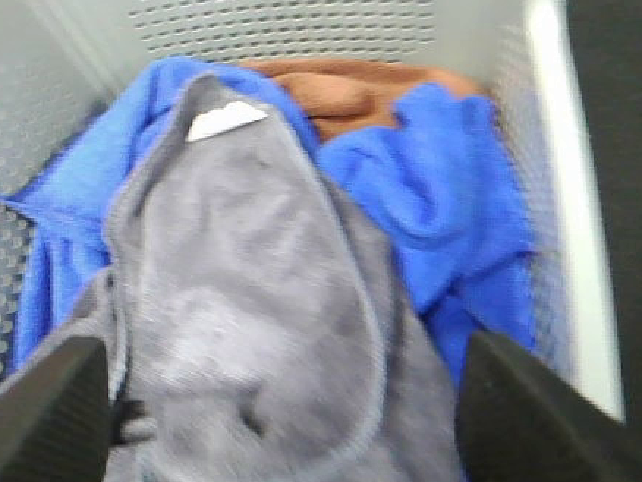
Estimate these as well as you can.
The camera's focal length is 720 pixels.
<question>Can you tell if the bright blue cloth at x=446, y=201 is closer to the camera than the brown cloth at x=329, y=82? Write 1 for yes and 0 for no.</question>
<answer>1</answer>
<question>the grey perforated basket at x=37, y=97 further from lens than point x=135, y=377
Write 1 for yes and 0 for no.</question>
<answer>1</answer>
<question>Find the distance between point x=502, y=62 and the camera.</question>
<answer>It's about 34.8cm away.</answer>
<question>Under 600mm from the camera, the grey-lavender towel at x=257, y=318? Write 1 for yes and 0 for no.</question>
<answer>1</answer>
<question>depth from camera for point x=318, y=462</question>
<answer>Maybe 25.1cm.</answer>
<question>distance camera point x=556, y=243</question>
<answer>About 25.3cm from the camera.</answer>
